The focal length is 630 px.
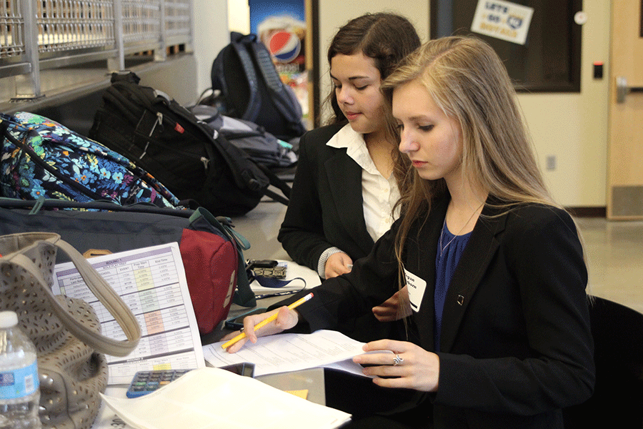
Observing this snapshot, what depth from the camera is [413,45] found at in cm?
165

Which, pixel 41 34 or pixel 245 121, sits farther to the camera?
pixel 245 121

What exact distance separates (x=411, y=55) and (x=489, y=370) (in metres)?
0.62

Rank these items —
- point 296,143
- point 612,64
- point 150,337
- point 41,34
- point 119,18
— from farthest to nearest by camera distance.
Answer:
point 612,64
point 296,143
point 119,18
point 41,34
point 150,337

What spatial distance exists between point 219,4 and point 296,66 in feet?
3.27

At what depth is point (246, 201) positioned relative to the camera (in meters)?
2.18

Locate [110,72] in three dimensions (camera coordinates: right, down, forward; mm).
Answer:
(-900, -604, 2699)

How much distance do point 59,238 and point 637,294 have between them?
3.37m

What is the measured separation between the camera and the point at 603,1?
4.90 meters

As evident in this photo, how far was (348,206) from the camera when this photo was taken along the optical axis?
5.38ft

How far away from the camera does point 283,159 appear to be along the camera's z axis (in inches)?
110

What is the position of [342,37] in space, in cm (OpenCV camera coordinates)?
(5, -45, 160)

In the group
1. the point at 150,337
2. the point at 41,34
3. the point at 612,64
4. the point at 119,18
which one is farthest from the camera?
the point at 612,64

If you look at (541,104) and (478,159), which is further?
(541,104)

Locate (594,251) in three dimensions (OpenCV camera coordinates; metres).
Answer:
(1.86, 0.25, 4.31)

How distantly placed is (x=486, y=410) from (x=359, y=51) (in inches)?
36.5

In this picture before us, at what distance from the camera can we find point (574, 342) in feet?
3.24

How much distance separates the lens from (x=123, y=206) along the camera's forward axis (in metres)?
1.31

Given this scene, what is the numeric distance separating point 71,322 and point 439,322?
26.1 inches

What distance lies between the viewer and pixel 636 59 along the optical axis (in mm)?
4816

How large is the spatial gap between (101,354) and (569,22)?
498cm

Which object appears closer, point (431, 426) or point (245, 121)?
point (431, 426)

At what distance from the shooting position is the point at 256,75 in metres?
3.62
